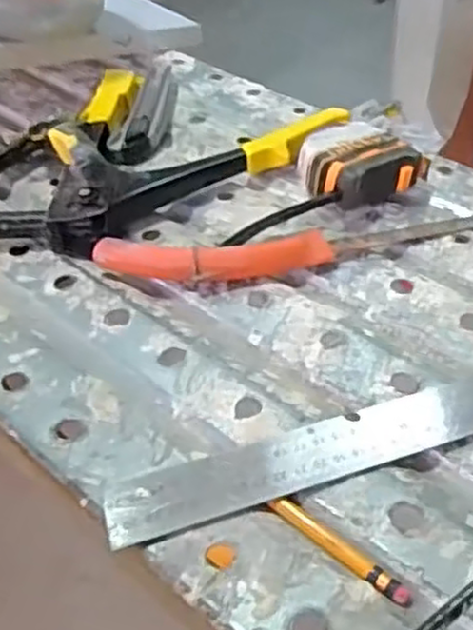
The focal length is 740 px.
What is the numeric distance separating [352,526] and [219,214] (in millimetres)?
265

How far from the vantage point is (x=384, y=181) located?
0.512m

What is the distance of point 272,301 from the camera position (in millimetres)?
449

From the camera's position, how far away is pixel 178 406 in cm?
39.5

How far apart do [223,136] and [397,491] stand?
0.369 meters

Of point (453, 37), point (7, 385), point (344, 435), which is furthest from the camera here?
point (453, 37)

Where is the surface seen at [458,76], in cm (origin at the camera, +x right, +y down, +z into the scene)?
(47.1, -50.5, 150.9)

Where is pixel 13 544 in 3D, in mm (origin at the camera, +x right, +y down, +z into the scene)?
(-391, 411, 1399)

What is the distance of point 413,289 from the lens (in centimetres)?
45.2

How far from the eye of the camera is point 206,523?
338 mm

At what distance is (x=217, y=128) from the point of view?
62.7cm

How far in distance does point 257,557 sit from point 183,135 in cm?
39.3

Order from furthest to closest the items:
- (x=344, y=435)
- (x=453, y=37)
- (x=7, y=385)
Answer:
(x=453, y=37), (x=7, y=385), (x=344, y=435)

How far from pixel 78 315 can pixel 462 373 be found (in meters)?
0.226

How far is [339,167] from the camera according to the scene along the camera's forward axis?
49.9 centimetres

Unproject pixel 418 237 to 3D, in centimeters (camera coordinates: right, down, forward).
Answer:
(12.5, -5.3, 49.2)

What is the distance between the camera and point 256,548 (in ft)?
1.070

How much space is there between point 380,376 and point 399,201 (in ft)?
0.595

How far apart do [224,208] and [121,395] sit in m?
0.183

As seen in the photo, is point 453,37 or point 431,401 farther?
point 453,37

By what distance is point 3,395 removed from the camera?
410 mm

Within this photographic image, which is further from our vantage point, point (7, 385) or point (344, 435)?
point (7, 385)
